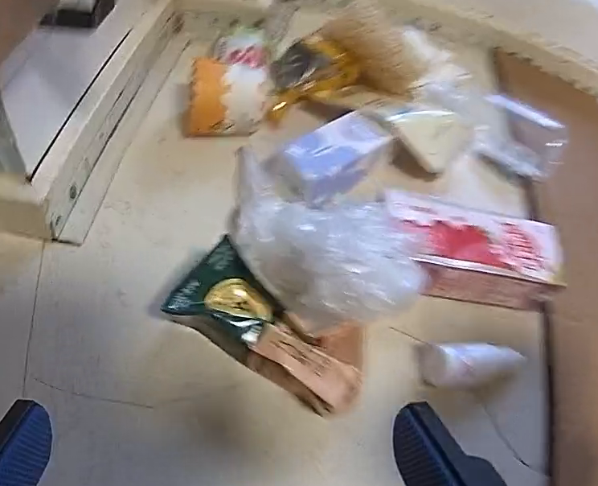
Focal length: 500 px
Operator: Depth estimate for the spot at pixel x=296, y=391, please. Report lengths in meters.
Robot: 0.282
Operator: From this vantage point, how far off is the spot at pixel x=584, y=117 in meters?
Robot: 0.547
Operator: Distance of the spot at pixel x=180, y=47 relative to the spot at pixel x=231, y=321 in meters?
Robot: 0.316
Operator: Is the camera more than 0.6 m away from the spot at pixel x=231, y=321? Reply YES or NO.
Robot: NO
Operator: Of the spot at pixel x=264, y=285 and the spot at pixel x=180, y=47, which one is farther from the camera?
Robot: spot at pixel x=180, y=47
